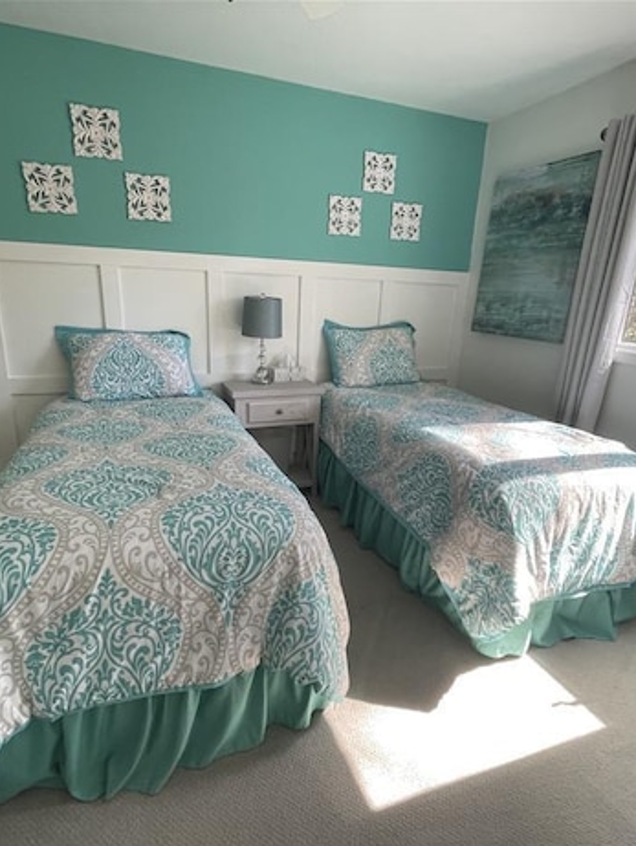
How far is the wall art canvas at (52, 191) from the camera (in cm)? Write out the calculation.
Endpoints: (24, 187), (75, 187)
Real size: about 26.0 cm
Size in the image = 75 - 24 = 51 px
Focal length: about 460 px
Depth = focal length * real size / size in the image = 460 * 26.0 / 51 = 234.5 cm
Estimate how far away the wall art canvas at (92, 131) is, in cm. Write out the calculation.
Endpoints: (95, 106), (95, 158)
Real size: about 27.1 cm
Size in the image = 158 - 106 = 52 px
Depth = focal length * real size / size in the image = 460 * 27.1 / 52 = 239.7 cm
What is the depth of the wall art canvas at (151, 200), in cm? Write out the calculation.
Endpoints: (148, 173), (148, 222)
Real size: about 26.4 cm
Size in the image = 222 - 173 = 49 px
Depth = focal length * real size / size in the image = 460 * 26.4 / 49 = 247.8 cm
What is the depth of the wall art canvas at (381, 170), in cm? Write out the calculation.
Endpoints: (379, 151), (379, 194)
Real size: about 27.0 cm
Size in the image = 194 - 151 = 43 px
Depth = focal length * real size / size in the image = 460 * 27.0 / 43 = 288.8 cm
